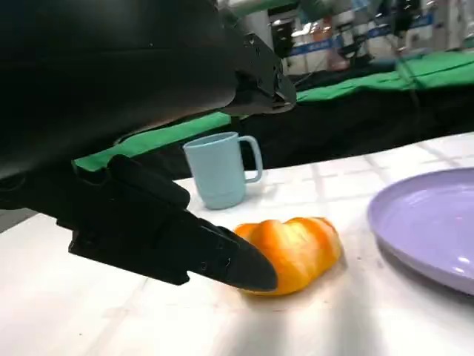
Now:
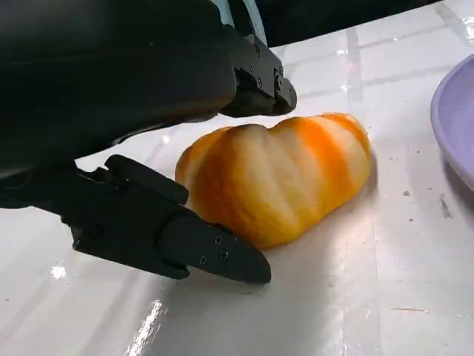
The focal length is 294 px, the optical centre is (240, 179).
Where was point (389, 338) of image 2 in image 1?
[359, 319]
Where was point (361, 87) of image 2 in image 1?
[326, 202]
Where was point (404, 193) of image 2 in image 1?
[358, 258]
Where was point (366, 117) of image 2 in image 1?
[332, 220]
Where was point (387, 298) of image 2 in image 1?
[356, 304]
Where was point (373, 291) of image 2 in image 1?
[349, 302]
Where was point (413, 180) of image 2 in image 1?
[362, 252]
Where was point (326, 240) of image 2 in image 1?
[319, 282]
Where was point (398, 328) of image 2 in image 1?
[363, 315]
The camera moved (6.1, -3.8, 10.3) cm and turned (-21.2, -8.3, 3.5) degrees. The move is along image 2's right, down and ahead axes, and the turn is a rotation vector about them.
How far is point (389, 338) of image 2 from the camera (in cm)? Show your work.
Same point in image 1: (359, 319)
Lens distortion: small
Corrected for the turn = (359, 319) rotated by (21.2, 8.3, -3.5) degrees = (403, 198)
Parallax in y = 198 - 338 = -140 px
Pixels from centre = 198 - 179 = 19 px
Depth = (focal length · move down - pixels from centre · move ahead) / parallax = (294 · (-3.8) - 19 · 10.3) / (-140) = (-1117.2 - 195.7) / (-140) = -1312.9 / (-140) = 9.4 cm
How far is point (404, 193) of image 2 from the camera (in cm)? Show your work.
Same point in image 1: (358, 258)
Lens distortion: small
Corrected for the turn = (358, 258) rotated by (21.2, 8.3, -3.5) degrees = (409, 140)
Parallax in y = 140 - 193 = -53 px
Pixels from centre = 140 - 179 = -39 px
Depth = (focal length · move down - pixels from centre · move ahead) / parallax = (294 · (-3.8) - (-39) · 10.3) / (-53) = (-1117.2 - (-401.7)) / (-53) = -715.5 / (-53) = 13.5 cm
